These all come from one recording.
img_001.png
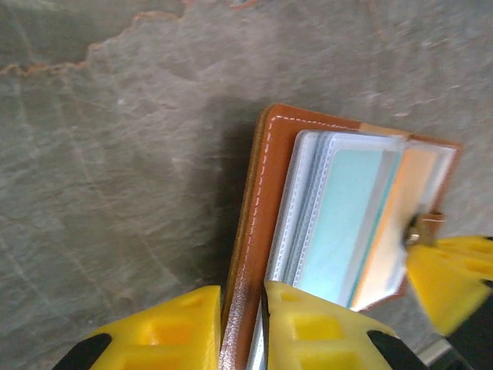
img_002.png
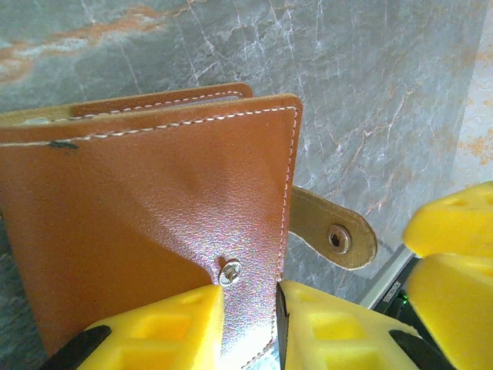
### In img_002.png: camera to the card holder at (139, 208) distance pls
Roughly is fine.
approximately 7 centimeters

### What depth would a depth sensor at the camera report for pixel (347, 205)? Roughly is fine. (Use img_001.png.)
approximately 11 centimeters

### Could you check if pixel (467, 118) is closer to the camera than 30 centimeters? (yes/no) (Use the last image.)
no

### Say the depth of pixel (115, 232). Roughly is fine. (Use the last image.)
approximately 7 centimeters

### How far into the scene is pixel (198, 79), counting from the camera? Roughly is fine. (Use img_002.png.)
approximately 9 centimeters

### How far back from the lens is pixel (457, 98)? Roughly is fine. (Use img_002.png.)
approximately 40 centimeters

